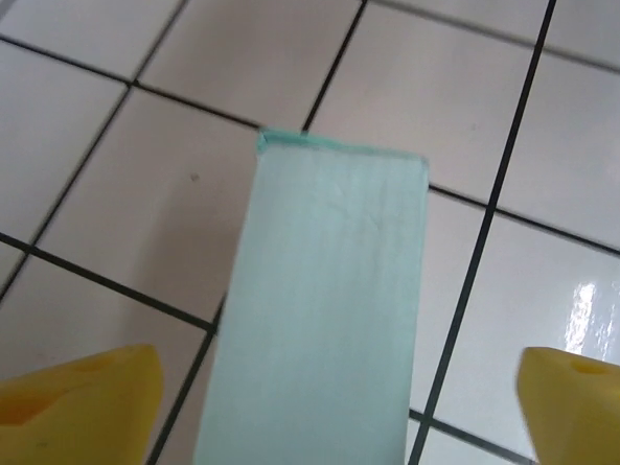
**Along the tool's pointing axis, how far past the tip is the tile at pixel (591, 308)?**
Close to 77mm.

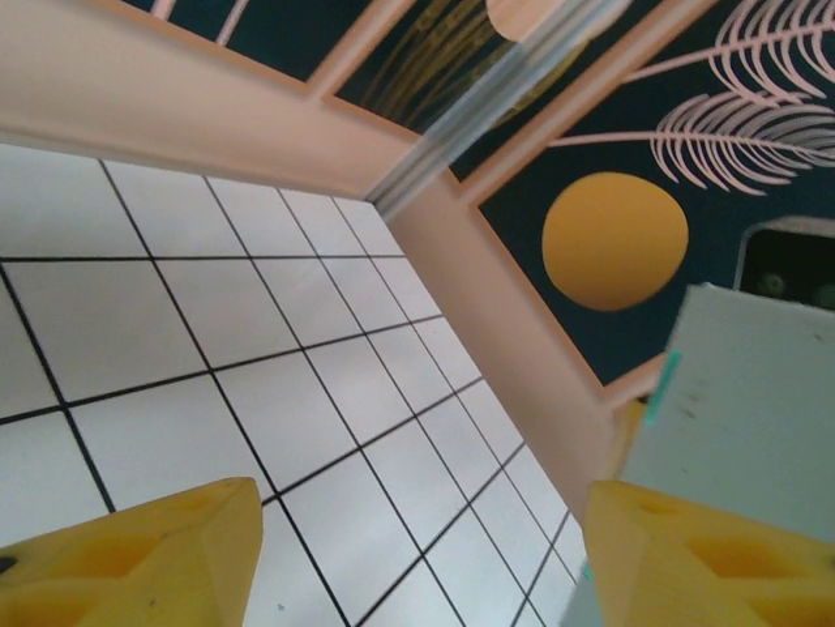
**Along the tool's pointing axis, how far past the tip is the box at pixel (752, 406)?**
Close to 32mm.

